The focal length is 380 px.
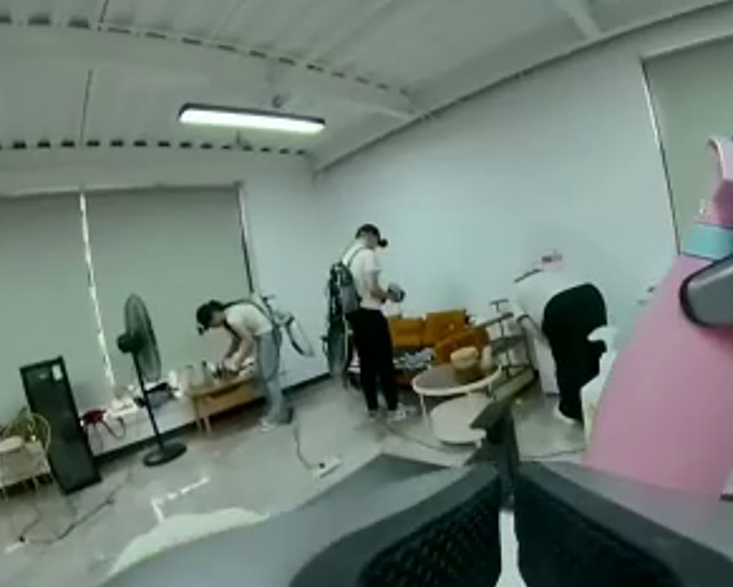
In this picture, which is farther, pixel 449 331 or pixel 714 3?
pixel 449 331

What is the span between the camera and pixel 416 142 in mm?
3800

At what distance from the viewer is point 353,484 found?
85.7 cm

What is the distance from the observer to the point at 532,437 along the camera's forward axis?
2175 millimetres

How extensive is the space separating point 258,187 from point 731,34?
495.5 cm

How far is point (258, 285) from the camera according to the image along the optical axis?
182.83 inches

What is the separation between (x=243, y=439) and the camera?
11.300ft

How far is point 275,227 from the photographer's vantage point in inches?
189.12

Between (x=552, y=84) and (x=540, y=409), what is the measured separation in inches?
105.06

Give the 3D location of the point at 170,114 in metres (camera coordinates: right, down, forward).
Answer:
(-1.848, -1.554, 3.306)

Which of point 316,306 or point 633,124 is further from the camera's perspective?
point 316,306

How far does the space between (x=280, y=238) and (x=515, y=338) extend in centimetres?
308.7

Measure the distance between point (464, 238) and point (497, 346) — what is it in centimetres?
109.2

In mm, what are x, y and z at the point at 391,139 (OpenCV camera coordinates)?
(218, -1692, 4065)

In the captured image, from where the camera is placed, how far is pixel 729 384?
105 mm

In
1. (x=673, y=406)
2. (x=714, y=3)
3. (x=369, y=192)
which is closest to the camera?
(x=673, y=406)

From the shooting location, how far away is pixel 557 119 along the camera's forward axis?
265.2 cm
